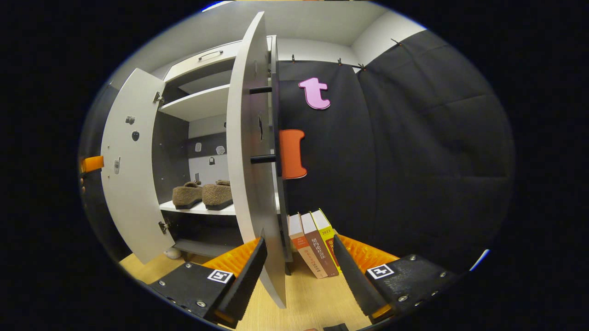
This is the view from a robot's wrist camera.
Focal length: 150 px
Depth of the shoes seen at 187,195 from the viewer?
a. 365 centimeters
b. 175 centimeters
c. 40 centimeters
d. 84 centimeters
c. 40 centimeters
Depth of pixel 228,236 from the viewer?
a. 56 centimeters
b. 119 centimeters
a. 56 centimeters
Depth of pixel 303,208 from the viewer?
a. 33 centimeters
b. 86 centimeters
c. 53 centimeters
b. 86 centimeters
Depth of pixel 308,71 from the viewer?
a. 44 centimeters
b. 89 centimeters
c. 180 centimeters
b. 89 centimeters
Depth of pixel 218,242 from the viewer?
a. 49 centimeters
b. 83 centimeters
a. 49 centimeters
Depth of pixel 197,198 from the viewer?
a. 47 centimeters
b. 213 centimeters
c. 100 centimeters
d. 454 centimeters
a. 47 centimeters
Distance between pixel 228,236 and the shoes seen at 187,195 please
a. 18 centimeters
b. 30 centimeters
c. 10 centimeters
b. 30 centimeters
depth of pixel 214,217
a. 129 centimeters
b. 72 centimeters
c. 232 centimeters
b. 72 centimeters
